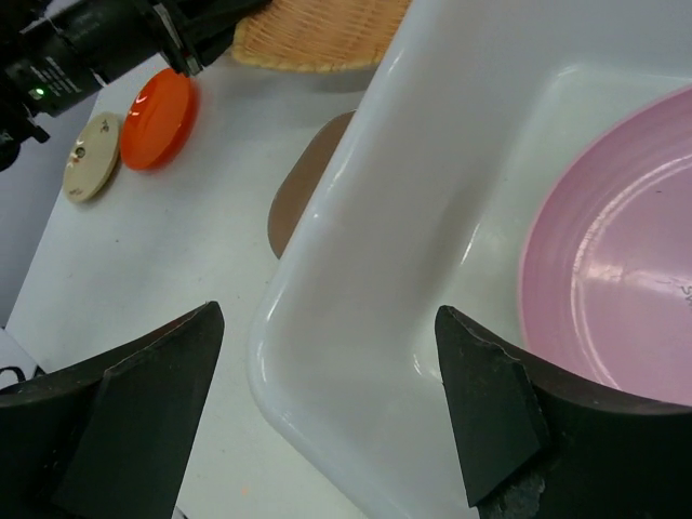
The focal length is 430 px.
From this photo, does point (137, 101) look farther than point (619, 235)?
Yes

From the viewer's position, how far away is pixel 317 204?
0.219 m

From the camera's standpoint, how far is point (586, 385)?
0.080 metres

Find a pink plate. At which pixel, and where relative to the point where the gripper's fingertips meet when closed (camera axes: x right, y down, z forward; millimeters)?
(616,281), offset (147, -8, 69)

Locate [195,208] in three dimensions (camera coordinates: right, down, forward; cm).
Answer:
(-17.6, -6.7, 49.1)

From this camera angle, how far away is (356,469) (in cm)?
17.2

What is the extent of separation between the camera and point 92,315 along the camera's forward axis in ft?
1.832

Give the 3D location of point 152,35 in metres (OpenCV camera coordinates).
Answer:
(-0.156, -0.187, 0.338)

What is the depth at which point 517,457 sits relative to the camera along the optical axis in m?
0.079

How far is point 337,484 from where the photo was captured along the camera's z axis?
0.176 meters

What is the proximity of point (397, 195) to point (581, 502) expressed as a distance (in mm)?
195

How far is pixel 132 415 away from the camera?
8.8 centimetres

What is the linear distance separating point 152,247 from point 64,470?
1.624 ft

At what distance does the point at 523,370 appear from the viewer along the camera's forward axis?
8.7 centimetres

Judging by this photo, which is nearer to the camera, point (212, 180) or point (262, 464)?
point (262, 464)

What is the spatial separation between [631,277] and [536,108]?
0.463 feet

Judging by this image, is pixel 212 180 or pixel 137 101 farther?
pixel 137 101
